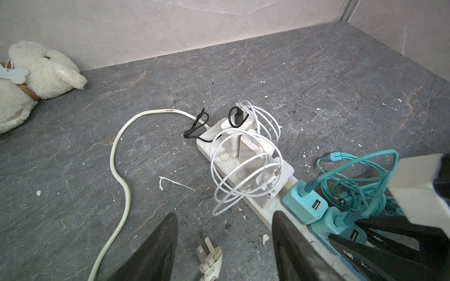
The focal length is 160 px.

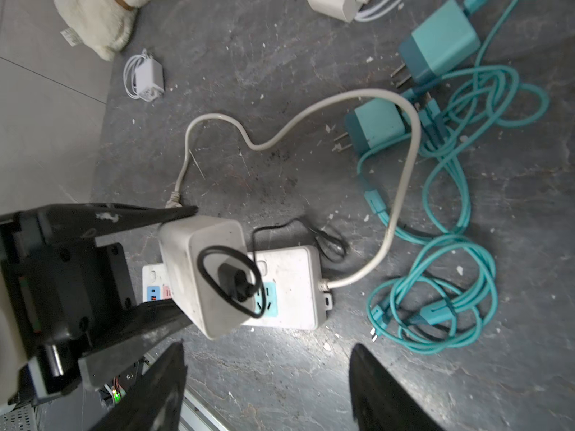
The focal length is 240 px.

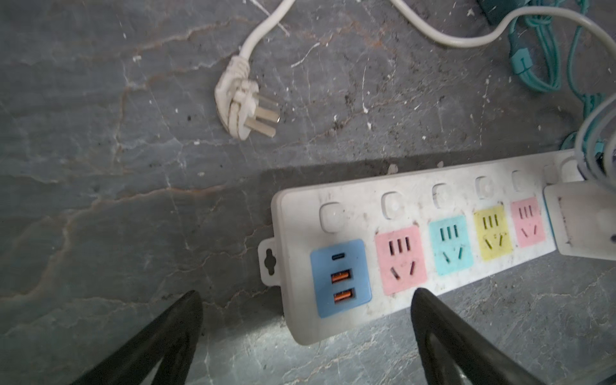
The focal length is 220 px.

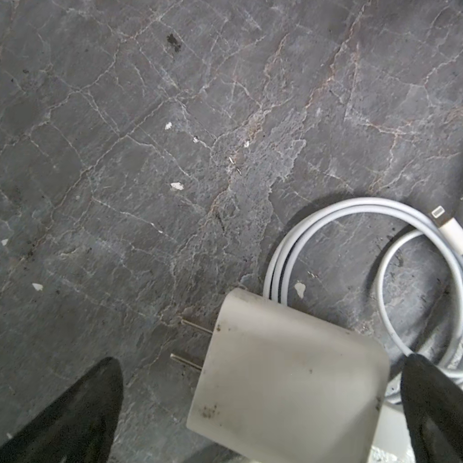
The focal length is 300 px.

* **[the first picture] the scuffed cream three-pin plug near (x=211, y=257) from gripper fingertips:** 5.6 inches
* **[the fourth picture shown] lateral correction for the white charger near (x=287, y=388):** Right by 0.4 inches
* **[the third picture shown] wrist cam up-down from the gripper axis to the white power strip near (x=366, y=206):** Up by 0.6 inches
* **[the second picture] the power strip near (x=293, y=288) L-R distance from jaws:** Right by 1.1 inches
